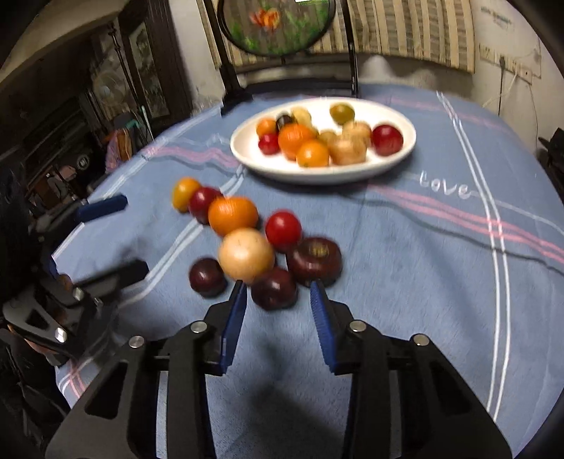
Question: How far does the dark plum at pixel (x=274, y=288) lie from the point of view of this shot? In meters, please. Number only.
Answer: 0.14

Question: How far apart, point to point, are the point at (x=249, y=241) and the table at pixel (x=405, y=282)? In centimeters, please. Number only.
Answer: 12

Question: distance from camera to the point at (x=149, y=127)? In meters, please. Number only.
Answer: 1.53

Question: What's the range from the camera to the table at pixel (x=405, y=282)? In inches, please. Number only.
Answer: 5

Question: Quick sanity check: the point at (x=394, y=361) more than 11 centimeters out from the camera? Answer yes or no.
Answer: no

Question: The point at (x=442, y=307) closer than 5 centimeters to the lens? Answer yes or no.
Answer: no

